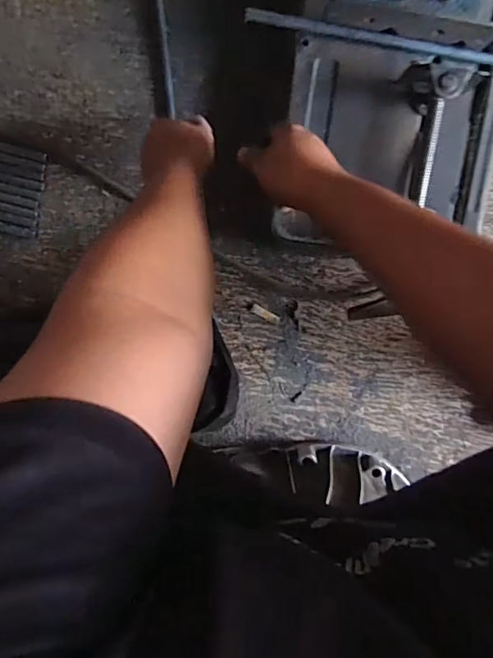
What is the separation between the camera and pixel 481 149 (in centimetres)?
55.1

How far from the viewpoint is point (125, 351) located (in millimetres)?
257

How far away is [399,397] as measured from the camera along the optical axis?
68.7 centimetres

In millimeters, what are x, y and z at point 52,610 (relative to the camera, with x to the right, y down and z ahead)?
(-61, 89, 159)

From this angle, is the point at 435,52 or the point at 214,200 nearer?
the point at 435,52

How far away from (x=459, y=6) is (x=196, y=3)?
31.9 cm

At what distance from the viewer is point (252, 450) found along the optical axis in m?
0.713

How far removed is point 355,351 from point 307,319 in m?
0.082

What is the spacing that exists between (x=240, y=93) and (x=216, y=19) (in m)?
0.099

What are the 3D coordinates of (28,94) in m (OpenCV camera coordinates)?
(-0.277, -0.298, 0.626)

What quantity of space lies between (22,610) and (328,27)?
0.581m

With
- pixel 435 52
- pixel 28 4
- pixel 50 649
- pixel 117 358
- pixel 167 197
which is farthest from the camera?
pixel 28 4

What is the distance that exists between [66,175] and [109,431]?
1.726 feet

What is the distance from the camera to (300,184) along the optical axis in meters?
0.409

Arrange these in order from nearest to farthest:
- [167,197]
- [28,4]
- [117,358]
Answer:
[117,358]
[167,197]
[28,4]

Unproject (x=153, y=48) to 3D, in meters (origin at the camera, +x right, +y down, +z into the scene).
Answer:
(-0.117, -0.356, 0.616)

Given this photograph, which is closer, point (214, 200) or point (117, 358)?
point (117, 358)

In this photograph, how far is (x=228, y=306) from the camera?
67.3 centimetres

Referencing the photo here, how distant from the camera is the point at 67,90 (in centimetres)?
62.6

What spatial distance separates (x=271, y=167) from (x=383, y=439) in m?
0.441

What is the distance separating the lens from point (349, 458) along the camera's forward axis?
2.223 feet

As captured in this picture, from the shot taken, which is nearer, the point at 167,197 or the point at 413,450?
the point at 167,197

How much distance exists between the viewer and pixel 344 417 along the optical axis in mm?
694
